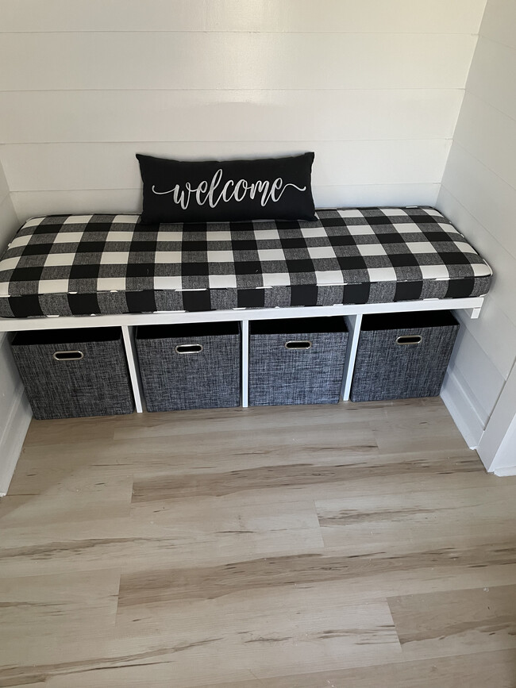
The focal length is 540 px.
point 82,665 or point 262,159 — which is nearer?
point 82,665

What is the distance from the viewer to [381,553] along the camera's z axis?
1.57 meters

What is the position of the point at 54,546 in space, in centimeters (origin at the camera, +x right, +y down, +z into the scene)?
(-60, 59, 158)

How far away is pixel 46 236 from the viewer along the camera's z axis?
1.86 meters

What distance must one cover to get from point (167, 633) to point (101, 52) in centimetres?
178

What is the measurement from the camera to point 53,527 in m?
1.63

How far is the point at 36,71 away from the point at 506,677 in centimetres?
225

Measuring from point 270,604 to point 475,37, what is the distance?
1.95 meters

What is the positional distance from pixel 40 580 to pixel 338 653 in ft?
2.71

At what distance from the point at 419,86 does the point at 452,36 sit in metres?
0.18

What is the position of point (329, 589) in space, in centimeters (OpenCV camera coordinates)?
(20, 68, 149)

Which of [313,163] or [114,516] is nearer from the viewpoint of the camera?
[114,516]

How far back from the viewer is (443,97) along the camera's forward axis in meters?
1.97

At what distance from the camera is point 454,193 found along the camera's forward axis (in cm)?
205

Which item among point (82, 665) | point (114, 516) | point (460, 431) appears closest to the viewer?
point (82, 665)

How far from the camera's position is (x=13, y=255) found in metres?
1.78

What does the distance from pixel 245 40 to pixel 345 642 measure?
72.9 inches

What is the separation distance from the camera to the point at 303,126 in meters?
1.99

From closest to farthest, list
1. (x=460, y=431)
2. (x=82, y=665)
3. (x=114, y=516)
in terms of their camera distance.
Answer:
1. (x=82, y=665)
2. (x=114, y=516)
3. (x=460, y=431)

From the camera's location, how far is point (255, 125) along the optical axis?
77.6 inches

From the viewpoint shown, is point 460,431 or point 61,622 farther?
point 460,431

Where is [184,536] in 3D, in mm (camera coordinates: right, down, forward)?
(-220, 574, 1609)

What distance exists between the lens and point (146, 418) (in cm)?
199
